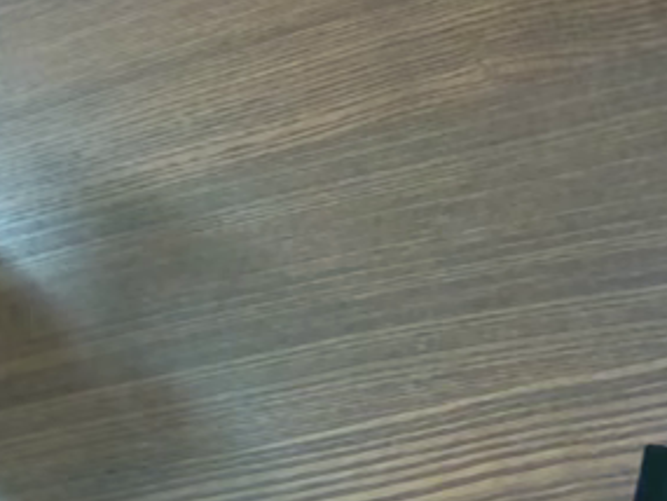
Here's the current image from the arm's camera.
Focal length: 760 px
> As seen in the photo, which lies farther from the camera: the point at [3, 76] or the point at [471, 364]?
The point at [3, 76].
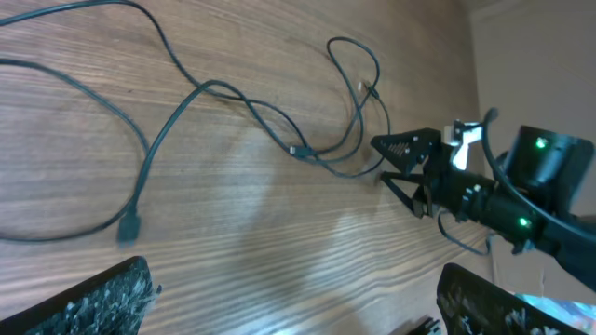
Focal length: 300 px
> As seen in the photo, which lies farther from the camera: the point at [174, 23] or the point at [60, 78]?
The point at [174, 23].
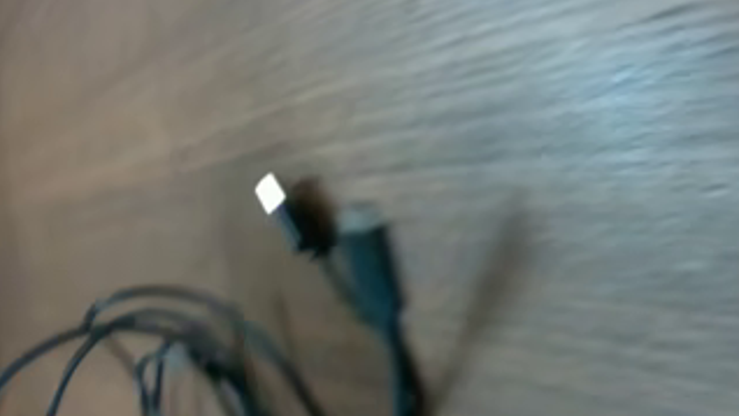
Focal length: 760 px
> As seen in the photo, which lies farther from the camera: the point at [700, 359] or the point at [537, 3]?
The point at [537, 3].
